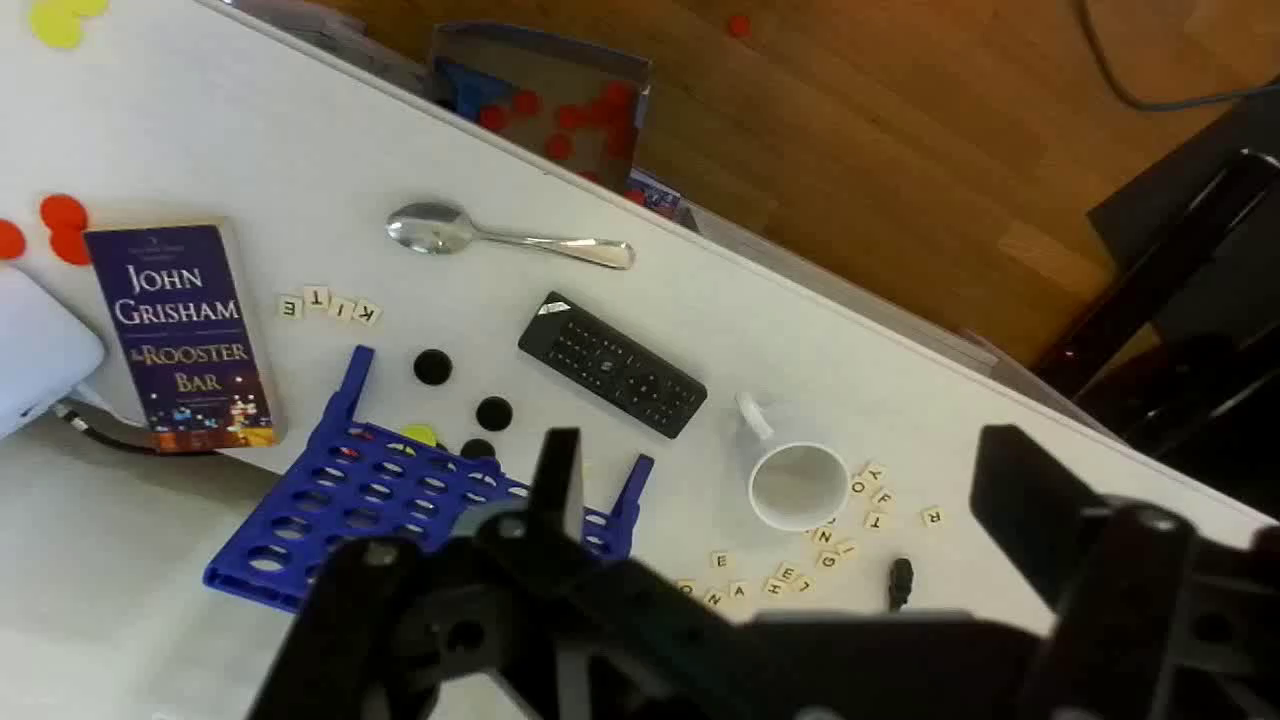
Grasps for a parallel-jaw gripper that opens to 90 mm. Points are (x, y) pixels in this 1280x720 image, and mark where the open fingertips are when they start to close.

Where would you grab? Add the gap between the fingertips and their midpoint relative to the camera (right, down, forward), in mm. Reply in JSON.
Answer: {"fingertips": [[736, 476], [841, 441]], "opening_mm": 90, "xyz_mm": [119, 79, 605]}

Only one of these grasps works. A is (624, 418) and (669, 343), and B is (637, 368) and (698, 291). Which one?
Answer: A

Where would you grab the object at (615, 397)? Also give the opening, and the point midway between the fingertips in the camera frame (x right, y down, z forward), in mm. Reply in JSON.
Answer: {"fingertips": [[591, 396], [640, 327]], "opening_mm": 78, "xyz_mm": [-25, -1, 634]}

